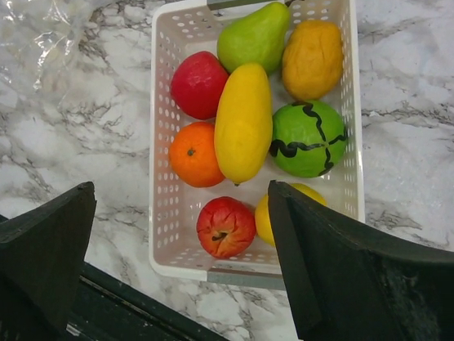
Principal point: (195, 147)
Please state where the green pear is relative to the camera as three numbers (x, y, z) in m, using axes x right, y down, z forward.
0.061, -0.113, 0.335
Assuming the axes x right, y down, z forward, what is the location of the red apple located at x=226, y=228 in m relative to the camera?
0.033, 0.085, 0.335
